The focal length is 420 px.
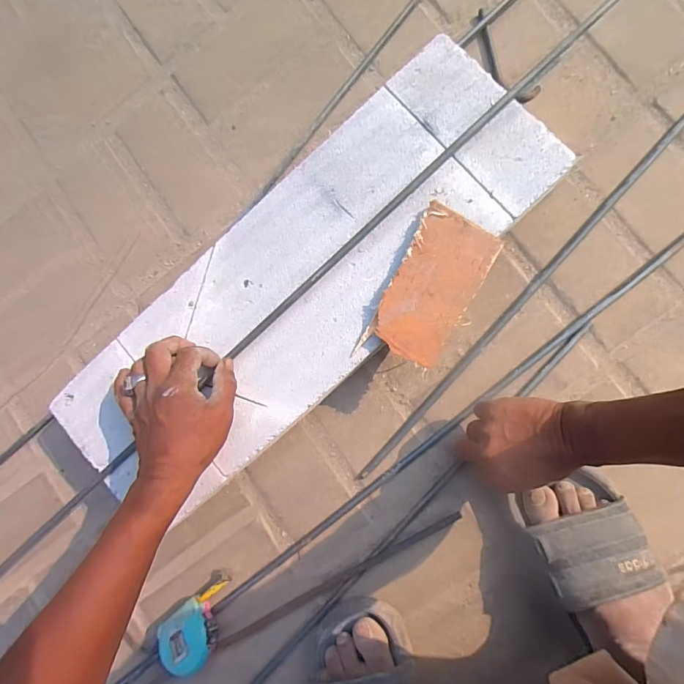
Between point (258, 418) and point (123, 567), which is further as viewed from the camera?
point (258, 418)

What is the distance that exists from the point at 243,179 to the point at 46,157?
270mm

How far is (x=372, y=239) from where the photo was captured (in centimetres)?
44.4

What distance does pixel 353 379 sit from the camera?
0.519m

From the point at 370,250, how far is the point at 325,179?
92 mm

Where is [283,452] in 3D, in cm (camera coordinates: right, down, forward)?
(-7.2, 13.8, 52.5)

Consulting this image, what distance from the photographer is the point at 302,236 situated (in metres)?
0.451

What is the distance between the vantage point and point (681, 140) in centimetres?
47.4

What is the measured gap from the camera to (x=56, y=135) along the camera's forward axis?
1.816ft

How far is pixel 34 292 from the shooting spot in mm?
563

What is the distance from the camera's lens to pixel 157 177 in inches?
21.60

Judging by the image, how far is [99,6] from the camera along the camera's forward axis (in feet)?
1.806

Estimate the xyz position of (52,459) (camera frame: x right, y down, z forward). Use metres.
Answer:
(-0.383, 0.155, 0.557)

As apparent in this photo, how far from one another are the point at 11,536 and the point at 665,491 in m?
0.815

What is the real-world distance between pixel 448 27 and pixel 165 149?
38.1cm

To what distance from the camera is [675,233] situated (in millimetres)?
472

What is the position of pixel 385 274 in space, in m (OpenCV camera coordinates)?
(0.046, -0.070, 0.440)

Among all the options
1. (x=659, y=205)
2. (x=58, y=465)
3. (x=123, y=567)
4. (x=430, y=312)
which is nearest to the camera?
(x=123, y=567)

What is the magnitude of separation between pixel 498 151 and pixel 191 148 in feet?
1.227

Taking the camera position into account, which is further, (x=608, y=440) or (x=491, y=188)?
(x=491, y=188)

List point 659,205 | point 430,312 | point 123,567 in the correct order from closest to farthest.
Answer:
1. point 123,567
2. point 430,312
3. point 659,205

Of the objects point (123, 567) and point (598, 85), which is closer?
point (123, 567)

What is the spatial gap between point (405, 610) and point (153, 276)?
20.18 inches
